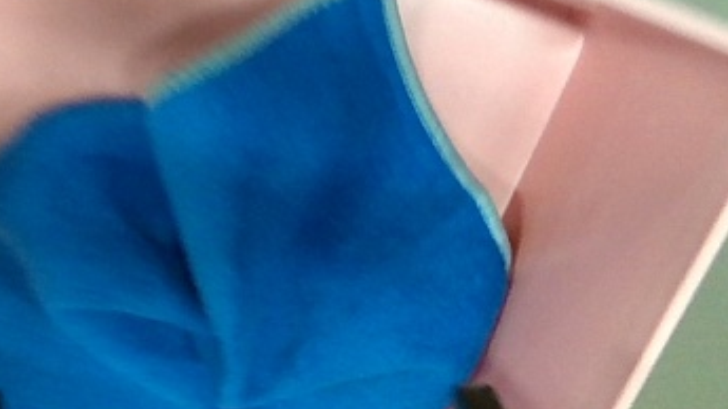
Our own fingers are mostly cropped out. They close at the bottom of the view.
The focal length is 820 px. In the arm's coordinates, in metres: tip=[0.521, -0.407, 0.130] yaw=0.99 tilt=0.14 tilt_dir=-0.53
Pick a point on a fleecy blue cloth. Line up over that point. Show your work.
Fleecy blue cloth: pixel (231, 277)
Spot straight below the gripper: (246, 202)
Gap right in the picture ≈ -0.005 m
Gap up in the picture ≈ -0.025 m
Picture right, in the arm's axes = (cos(yaw), sin(yaw)) = (cos(0.99), sin(0.99)) = (0.549, 0.836)
Picture up, in the arm's axes = (-sin(yaw), cos(yaw)) = (-0.836, 0.549)
Move = gap right × picture right + gap up × picture up = -0.005 × (0.549, 0.836) + (-0.025) × (-0.836, 0.549) = (0.018, -0.018) m
New position = tip + move = (0.521, -0.407) + (0.018, -0.018) = (0.539, -0.425) m
Distance to move = √(0.018² + (-0.018)²) = 0.025 m
Lined up before moving (within 0.02 m)? 0.025 ≥ 0.02, so no
